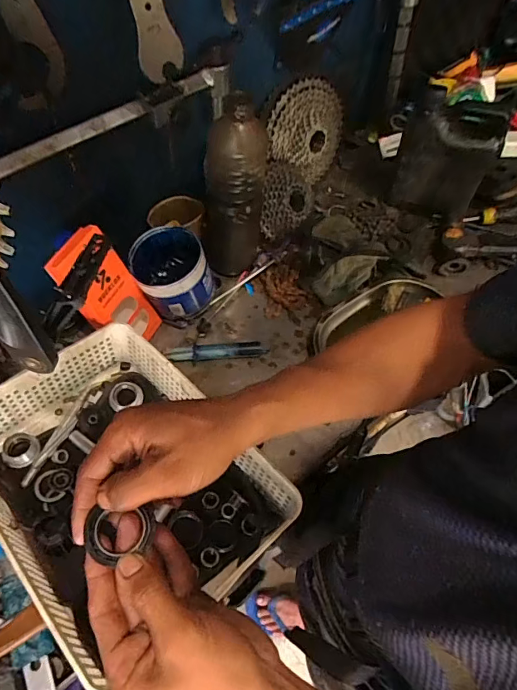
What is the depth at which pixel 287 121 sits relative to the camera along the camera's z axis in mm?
691

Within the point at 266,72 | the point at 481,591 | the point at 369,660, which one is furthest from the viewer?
the point at 266,72

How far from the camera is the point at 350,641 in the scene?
382 millimetres

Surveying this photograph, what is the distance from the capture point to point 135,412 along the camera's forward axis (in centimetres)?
29.9

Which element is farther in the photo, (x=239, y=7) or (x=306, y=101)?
(x=306, y=101)

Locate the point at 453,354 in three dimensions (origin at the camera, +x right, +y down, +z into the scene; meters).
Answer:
(0.160, 0.009, 0.383)

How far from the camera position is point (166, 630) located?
0.246 metres

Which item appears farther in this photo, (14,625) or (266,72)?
(266,72)

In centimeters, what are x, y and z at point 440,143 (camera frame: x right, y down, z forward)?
(25.3, -28.3, 65.7)

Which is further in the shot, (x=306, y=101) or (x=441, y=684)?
(x=306, y=101)

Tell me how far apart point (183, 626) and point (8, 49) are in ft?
1.598

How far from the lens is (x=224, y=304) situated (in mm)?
671

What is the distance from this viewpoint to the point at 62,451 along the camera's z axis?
1.662 ft

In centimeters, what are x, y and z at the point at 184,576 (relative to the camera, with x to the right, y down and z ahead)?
(-5.3, 16.3, 30.1)

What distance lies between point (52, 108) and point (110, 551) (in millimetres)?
431

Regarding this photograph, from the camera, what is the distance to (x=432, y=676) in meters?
0.297

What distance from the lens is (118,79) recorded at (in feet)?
1.531

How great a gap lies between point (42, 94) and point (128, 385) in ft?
1.107

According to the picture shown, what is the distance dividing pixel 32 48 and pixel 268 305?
1.380ft

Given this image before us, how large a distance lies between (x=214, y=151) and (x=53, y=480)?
17.15 inches

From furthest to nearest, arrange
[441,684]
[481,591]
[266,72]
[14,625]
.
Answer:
1. [266,72]
2. [14,625]
3. [441,684]
4. [481,591]

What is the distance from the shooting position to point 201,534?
47.5cm
